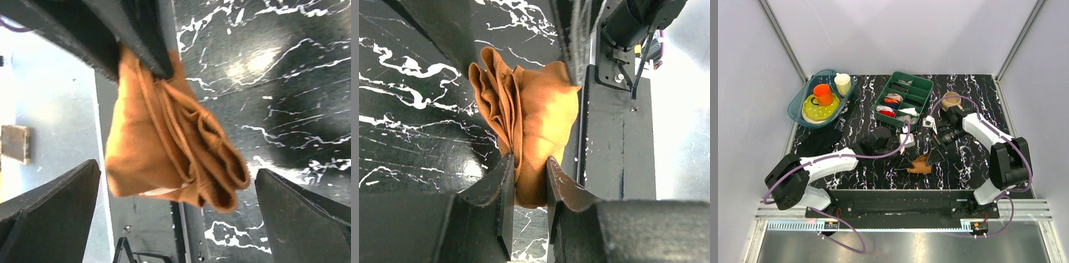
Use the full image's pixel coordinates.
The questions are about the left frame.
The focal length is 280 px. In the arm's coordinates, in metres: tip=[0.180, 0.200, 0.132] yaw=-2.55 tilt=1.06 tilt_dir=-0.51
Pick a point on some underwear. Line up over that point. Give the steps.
Underwear: pixel (154, 147)
Where the gripper would land: (174, 174)
Offset right in the image ≈ -0.003 m
Offset up in the image ≈ 0.015 m
Image right, in the arm's axes = (cos(yaw), sin(yaw)) = (cos(-2.55), sin(-2.55)) = (-0.830, -0.558)
Image up, in the arm's axes = (-sin(yaw), cos(yaw)) = (0.558, -0.830)
Move = offset right × image right + offset up × image up = -0.003 × (-0.830, -0.558) + 0.015 × (0.558, -0.830) = (0.011, -0.011) m
Target = tip + move = (0.180, 0.200) + (0.011, -0.011) = (0.191, 0.189) m
Length of the move = √(0.011² + (-0.011)²) = 0.016 m
Lined up before moving (within 0.02 m)? 0.016 < 0.02, so yes
